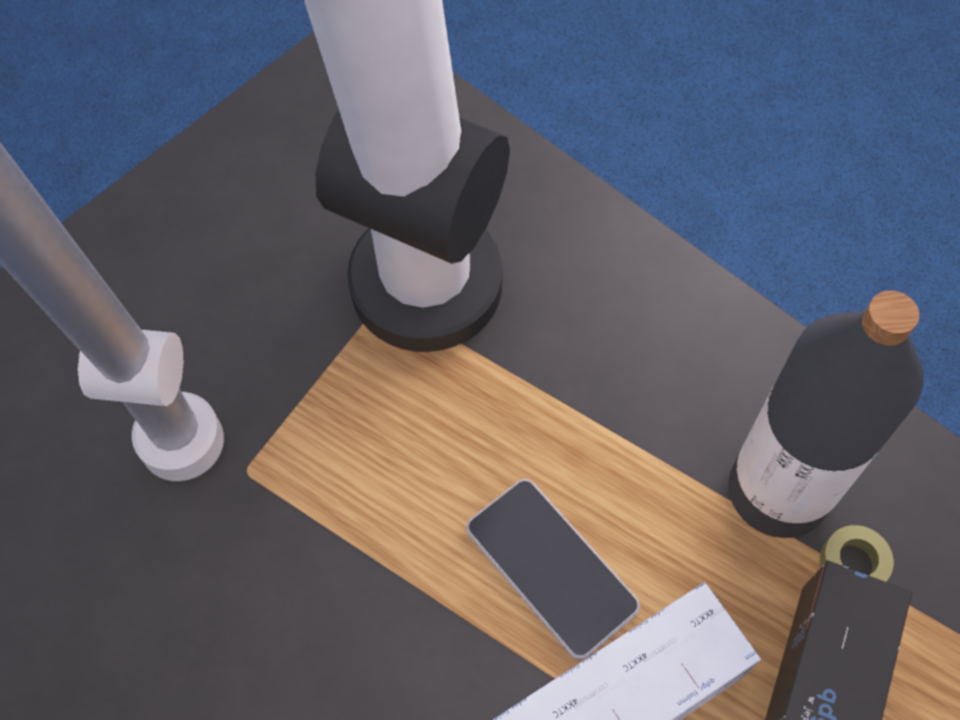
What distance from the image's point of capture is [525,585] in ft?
2.99

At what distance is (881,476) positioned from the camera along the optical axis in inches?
37.81

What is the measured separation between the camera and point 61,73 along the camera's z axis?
2233 mm

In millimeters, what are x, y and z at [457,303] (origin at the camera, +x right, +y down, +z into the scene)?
(-20, -51, 1004)

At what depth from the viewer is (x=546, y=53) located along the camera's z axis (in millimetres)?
2239

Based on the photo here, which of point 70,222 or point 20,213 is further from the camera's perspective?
point 70,222

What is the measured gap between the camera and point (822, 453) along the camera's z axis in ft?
2.54

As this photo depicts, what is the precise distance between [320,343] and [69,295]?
13.90 inches

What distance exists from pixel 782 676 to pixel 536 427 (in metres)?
0.29

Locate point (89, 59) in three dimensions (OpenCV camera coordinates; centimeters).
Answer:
(-79.6, -61.2, 224.9)

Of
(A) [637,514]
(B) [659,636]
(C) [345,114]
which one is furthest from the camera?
(A) [637,514]

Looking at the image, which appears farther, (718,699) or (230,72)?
(230,72)

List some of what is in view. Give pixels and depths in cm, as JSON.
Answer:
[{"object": "phone", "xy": [553, 569], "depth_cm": 91.8}]

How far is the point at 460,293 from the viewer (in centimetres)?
100.9

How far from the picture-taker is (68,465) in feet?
3.20

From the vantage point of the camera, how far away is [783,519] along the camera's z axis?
0.90 meters

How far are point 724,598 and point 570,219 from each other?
1.296ft

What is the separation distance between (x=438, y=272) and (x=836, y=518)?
40.1cm
